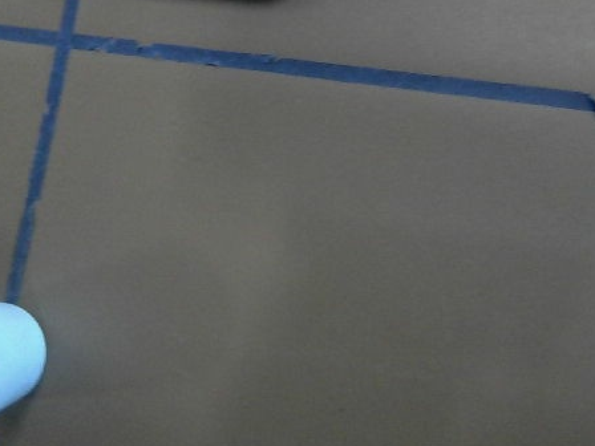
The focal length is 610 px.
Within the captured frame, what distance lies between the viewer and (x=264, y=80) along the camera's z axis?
354 millimetres

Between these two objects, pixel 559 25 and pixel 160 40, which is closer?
pixel 559 25

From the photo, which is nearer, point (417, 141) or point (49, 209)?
point (417, 141)

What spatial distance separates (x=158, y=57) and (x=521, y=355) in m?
0.265

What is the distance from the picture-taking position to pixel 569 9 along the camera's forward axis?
324mm

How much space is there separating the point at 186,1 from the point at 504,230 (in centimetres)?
22.7

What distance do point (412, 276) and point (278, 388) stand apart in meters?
0.095

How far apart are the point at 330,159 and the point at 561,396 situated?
0.570ft

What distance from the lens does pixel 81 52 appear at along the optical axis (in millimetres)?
377

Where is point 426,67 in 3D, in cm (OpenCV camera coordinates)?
(7.2, -8.7, 33.7)

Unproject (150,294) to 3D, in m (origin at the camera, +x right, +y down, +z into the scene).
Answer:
(-0.084, 0.041, 0.359)

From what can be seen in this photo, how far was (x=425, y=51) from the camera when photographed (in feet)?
1.107

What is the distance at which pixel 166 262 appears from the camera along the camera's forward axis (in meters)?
0.358

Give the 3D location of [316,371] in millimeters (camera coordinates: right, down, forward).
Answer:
(11, 80, 338)

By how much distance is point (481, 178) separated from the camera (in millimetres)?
327

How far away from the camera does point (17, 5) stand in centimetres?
38.8

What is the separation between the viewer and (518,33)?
328mm

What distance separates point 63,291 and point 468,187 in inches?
9.47

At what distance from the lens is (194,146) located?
360 millimetres

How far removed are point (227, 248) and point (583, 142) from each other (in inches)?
7.98

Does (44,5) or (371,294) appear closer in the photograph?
(371,294)
